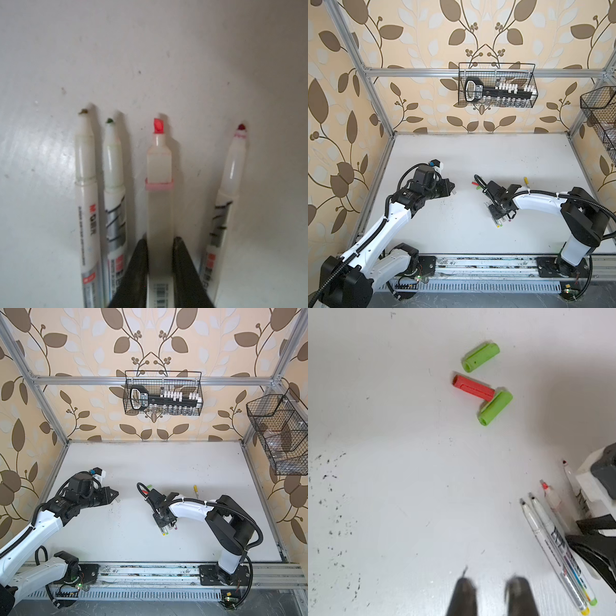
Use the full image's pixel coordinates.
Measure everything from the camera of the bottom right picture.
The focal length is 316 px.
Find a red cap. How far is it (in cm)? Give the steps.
Pixel: (473, 387)
Edge pixels: (453, 378), (493, 396)
Span in the image = √((493 − 453)² + (396 − 378)²) = 44 px
Physical span ≈ 4.2 cm
Depth = focal length × physical span ÷ span in the image = 316 × 4.2 ÷ 44 = 30.2 cm
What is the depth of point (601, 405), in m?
0.394
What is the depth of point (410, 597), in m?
0.234
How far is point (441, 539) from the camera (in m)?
0.254
